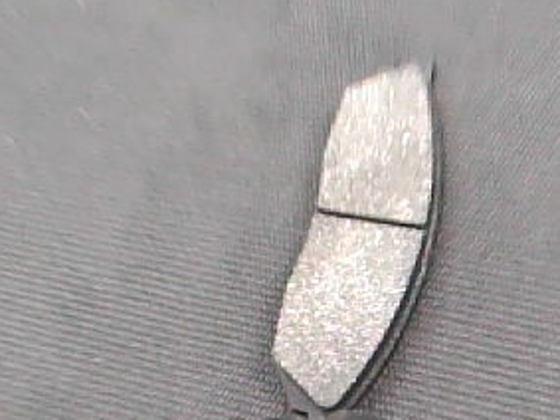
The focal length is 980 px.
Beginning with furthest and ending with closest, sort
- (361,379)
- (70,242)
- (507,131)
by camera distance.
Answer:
(70,242), (507,131), (361,379)

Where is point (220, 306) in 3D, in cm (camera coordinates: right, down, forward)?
(-1.8, 3.0, 30.0)

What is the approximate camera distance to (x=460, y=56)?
311 mm

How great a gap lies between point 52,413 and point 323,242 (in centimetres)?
9.8

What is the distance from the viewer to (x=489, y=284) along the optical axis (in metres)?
0.282

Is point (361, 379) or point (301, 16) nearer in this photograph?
point (361, 379)

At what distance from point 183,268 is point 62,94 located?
8.1cm

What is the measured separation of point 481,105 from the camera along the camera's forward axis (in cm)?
30.3

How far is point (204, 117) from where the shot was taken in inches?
12.81

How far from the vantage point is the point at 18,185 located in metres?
0.333

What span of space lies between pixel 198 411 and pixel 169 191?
0.073m

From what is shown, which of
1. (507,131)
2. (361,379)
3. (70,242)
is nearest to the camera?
(361,379)

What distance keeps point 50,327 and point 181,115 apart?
0.266 ft

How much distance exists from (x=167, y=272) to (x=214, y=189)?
31mm

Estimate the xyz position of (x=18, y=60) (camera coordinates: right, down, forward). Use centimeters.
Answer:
(-9.2, -5.3, 35.2)

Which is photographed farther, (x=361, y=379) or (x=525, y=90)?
(x=525, y=90)

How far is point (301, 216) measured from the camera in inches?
11.96

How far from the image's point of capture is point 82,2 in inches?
13.95

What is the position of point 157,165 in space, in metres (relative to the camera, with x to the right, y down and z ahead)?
(-0.040, -0.015, 0.323)

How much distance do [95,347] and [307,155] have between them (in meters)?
0.089

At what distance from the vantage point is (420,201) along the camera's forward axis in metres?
0.284

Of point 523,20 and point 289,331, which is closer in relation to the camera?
point 289,331

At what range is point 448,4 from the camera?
319mm
